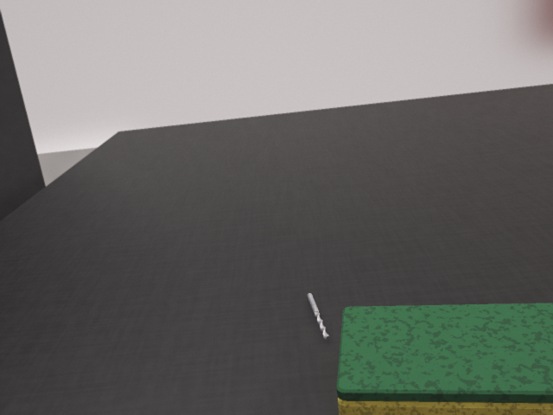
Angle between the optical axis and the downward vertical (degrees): 71
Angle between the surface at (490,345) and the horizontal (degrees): 0
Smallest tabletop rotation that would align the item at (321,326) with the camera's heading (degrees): 6
